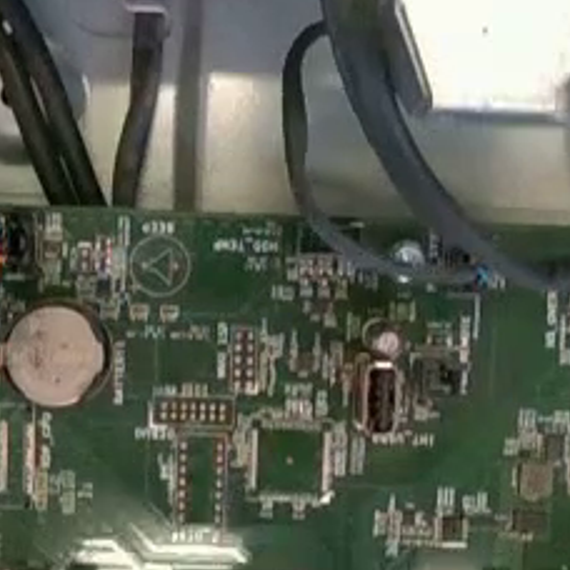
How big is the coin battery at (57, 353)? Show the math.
Real span ≈ 2.0 cm
Opposite edges: (19, 391), (90, 321)
Apparent span = sqrt((90 - 19)^2 + (391 - 321)^2) = 100 px
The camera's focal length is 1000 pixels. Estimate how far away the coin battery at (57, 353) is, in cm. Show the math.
Distance from the camera = focal length * real span / apparent span = 1000 * 2.0 / 100 = 20.0 cm
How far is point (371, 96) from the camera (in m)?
0.135
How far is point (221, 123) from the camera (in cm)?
21.6
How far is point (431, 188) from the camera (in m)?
0.148
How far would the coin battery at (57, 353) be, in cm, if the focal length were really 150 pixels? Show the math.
Distance from the camera = focal length * real span / apparent span = 150 * 2.0 / 100 = 3.0 cm
